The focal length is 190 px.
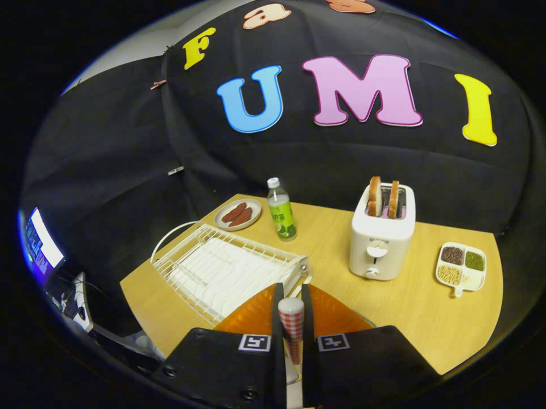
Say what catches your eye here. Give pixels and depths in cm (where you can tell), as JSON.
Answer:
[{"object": "orange plate", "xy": [333, 318], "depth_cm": 7.5}, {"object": "divided snack tray", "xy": [462, 267]}, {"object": "table", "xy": [427, 324], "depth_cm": 17.4}, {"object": "upright bottle", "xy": [282, 209], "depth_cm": 46.6}, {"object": "white dish rack", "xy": [222, 270], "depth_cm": 47.0}, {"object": "toaster", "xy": [381, 236], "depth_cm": 26.4}]

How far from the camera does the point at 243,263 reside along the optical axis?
47.6 cm

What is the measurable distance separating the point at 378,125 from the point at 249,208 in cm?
56.8

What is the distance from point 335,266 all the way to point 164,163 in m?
1.074

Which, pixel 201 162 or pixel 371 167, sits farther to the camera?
pixel 201 162

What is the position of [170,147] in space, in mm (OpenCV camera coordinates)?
(-637, -401, 967)

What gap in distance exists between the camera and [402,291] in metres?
0.274

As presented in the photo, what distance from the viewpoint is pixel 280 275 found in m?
0.409

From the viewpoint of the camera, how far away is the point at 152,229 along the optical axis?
921 millimetres

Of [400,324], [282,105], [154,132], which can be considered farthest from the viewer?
[154,132]

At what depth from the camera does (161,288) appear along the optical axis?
0.454 m

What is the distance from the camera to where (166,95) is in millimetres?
829

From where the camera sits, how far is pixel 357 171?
0.567 metres

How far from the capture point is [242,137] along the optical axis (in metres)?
0.739

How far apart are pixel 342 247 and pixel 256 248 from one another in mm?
238

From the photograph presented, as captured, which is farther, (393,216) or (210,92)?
(210,92)

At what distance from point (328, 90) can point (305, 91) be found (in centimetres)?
7.7

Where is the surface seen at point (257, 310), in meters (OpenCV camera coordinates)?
(-0.011, 0.067, 0.088)
